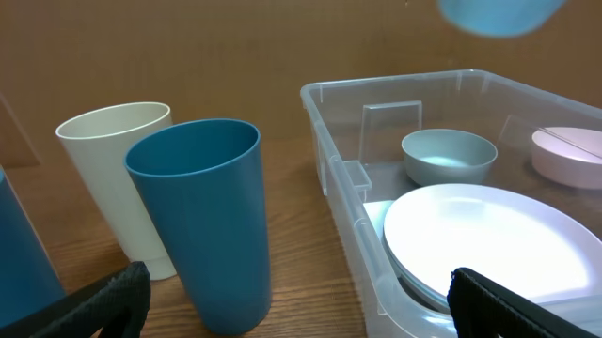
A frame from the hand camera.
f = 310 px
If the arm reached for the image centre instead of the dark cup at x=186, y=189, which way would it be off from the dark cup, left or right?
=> right
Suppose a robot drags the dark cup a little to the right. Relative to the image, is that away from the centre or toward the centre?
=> toward the centre
